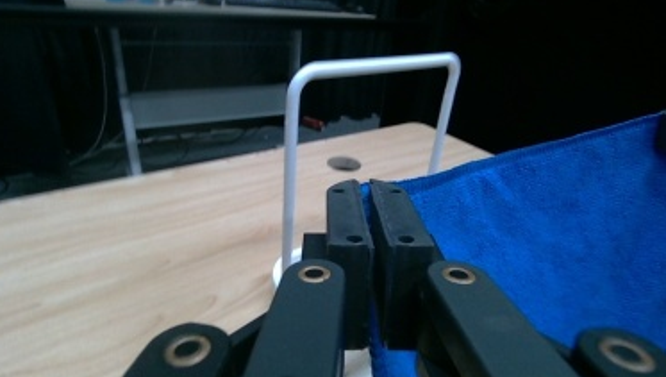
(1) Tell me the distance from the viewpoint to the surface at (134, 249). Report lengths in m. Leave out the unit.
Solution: 0.35
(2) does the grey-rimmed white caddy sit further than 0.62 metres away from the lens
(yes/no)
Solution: grey-rimmed white caddy not found
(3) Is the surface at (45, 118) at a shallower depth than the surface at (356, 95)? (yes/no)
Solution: yes
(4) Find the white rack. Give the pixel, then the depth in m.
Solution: (366, 65), 0.25 metres
